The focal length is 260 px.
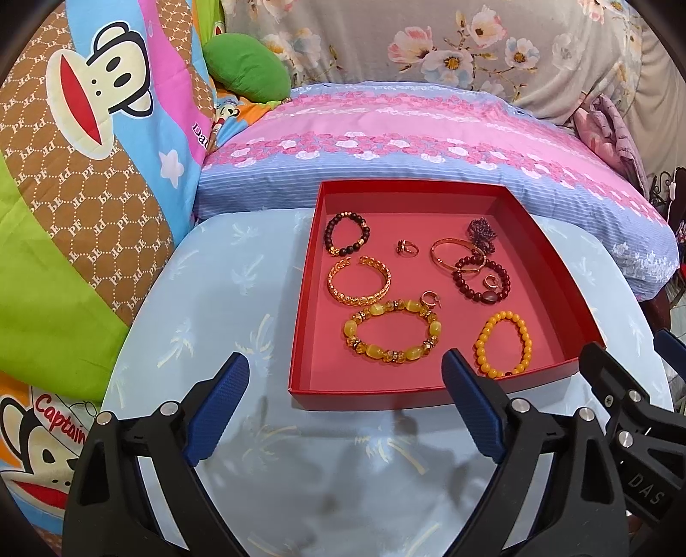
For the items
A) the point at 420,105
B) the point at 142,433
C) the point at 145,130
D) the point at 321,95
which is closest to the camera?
the point at 142,433

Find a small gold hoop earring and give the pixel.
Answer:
(429, 299)

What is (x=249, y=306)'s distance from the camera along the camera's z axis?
24.0cm

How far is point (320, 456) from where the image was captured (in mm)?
150

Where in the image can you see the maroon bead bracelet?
(482,281)

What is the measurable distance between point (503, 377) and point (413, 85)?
42.19 inches

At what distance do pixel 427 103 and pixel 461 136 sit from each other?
346 mm

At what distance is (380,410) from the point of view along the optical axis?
0.557ft

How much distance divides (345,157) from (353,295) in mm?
235

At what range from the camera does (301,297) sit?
0.182 m

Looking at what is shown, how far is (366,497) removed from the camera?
128 millimetres

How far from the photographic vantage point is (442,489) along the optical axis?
0.412ft

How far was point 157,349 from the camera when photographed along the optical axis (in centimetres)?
20.7

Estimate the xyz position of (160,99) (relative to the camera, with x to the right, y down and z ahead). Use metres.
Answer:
(-0.285, -0.279, 0.265)

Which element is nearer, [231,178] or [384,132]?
[231,178]

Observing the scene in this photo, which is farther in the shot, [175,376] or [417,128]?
[417,128]

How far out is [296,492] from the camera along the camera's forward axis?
0.433ft

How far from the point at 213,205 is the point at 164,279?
0.580 ft

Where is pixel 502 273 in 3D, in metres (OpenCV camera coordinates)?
(0.168, -0.005, 0.243)
